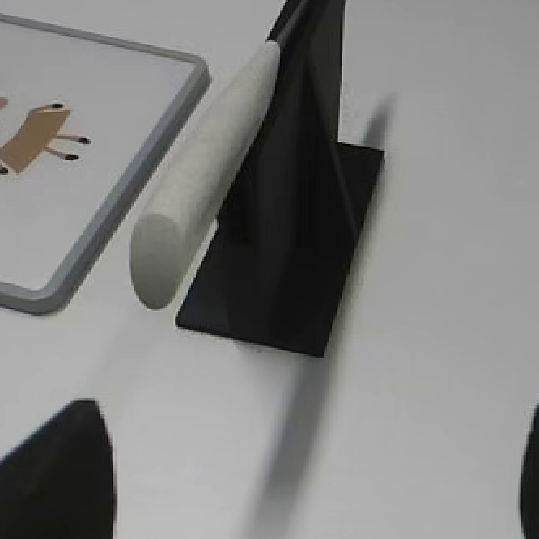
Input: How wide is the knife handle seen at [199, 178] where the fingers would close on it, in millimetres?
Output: 23 millimetres.
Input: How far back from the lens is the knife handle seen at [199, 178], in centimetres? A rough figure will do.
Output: 27 centimetres.
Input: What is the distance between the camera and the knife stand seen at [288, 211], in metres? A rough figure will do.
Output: 0.39 metres.
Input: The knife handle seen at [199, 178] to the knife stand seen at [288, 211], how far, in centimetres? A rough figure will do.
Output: 12 centimetres.
